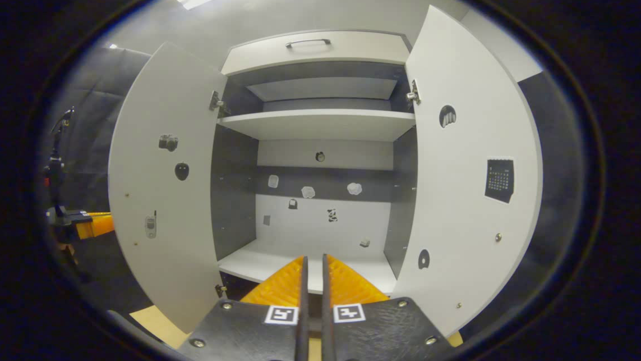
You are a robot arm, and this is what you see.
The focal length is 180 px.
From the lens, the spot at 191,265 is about 340 mm away.
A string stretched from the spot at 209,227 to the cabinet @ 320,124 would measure 469 mm.
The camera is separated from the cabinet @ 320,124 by 477 mm.
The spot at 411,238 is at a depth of 351 mm.
